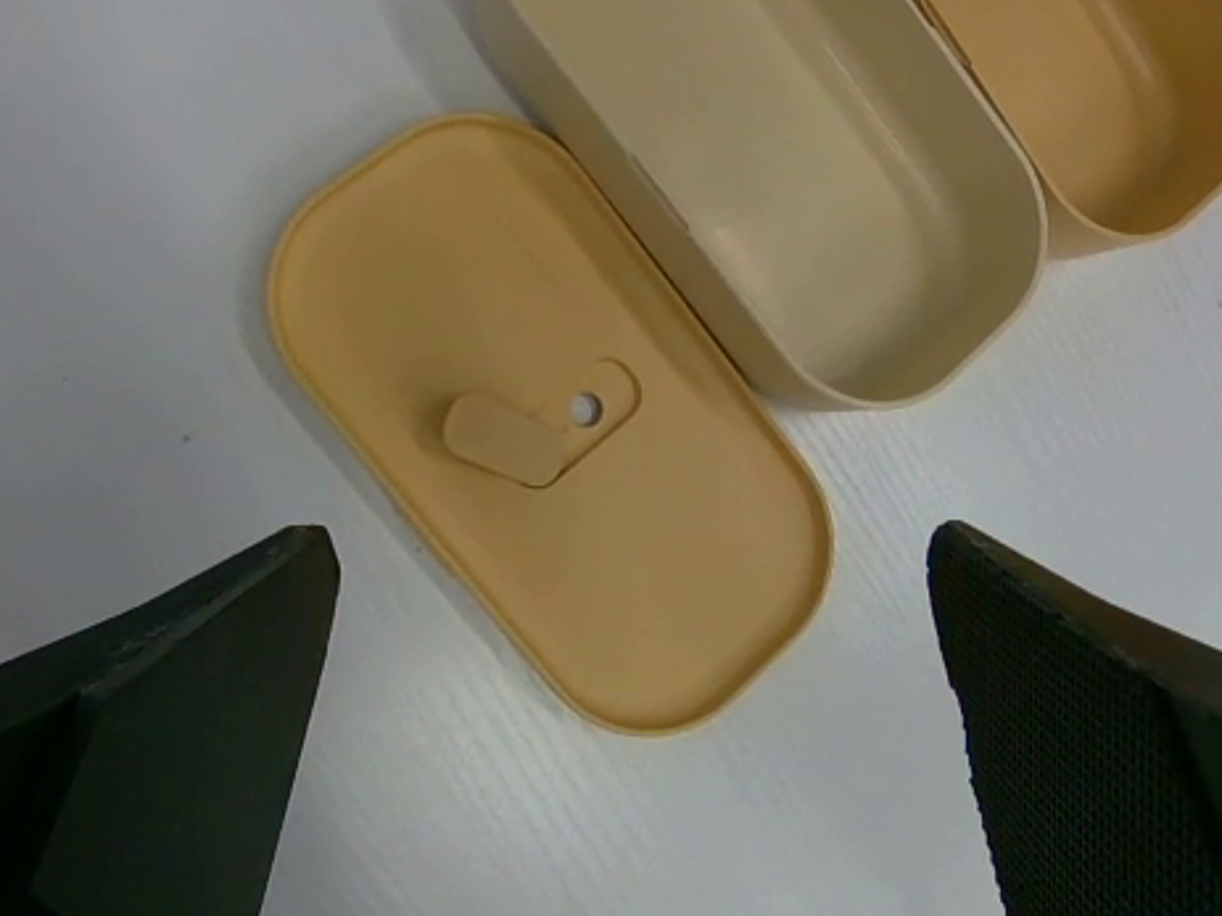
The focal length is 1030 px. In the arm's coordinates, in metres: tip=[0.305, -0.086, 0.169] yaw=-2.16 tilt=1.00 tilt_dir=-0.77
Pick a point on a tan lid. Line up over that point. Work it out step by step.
Tan lid: pixel (552, 444)
Going straight down, the gripper lands at: (489, 539)
Error right in the image: about 0.018 m
Error up in the image: about 0.027 m
Image right, in the arm's axes = (cos(yaw), sin(yaw)) = (cos(-2.16), sin(-2.16)) = (-0.556, -0.831)
Image up, in the arm's axes = (-sin(yaw), cos(yaw)) = (0.831, -0.556)
Move = error right * image right + error up * image up = 0.018 * (-0.556, -0.831) + 0.027 * (0.831, -0.556) = (0.012, -0.030) m
Goal = tip + move = (0.305, -0.086) + (0.012, -0.030) = (0.317, -0.116) m
Distance to move = sqrt(0.012^2 + (-0.030)^2) = 0.032 m
Lined up to begin with (within 0.02 m)? 0.032 >= 0.02, so no
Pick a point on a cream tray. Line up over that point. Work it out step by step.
Cream tray: pixel (758, 128)
Going straight down, the gripper lands at: (489, 539)
Error right in the image: about 0.084 m
Error up in the image: about 0.128 m
Image right, in the arm's axes = (cos(yaw), sin(yaw)) = (cos(-2.16), sin(-2.16)) = (-0.556, -0.831)
Image up, in the arm's axes = (-sin(yaw), cos(yaw)) = (0.831, -0.556)
Move = error right * image right + error up * image up = 0.084 * (-0.556, -0.831) + 0.128 * (0.831, -0.556) = (0.060, -0.141) m
Goal = tip + move = (0.305, -0.086) + (0.060, -0.141) = (0.365, -0.227) m
Distance to move = sqrt(0.060^2 + (-0.141)^2) = 0.153 m
Lined up to begin with (within 0.02 m)? 0.153 >= 0.02, so no
